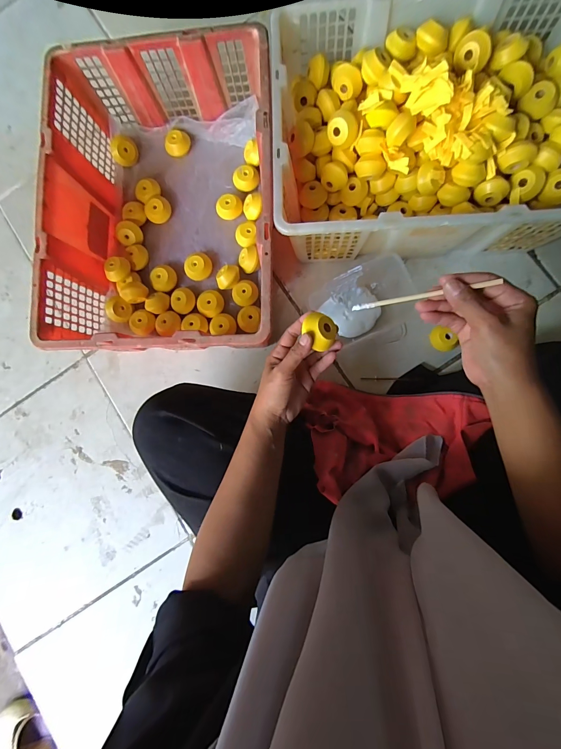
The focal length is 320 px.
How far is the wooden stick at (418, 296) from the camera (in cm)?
33.1
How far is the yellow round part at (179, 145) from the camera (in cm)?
62.5
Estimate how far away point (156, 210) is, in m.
0.599
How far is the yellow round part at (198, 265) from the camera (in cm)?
59.4
